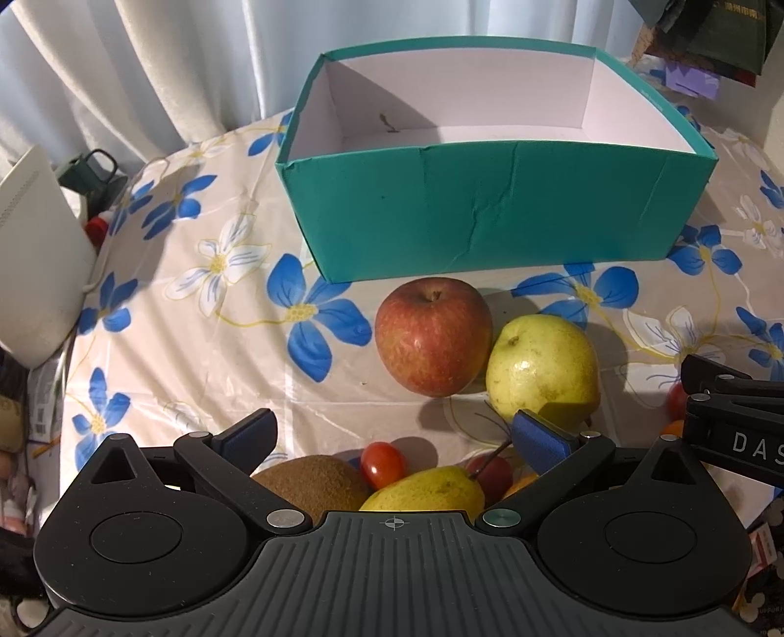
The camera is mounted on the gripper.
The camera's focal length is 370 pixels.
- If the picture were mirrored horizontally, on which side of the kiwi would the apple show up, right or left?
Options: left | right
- left
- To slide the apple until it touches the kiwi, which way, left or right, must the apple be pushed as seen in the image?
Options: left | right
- left
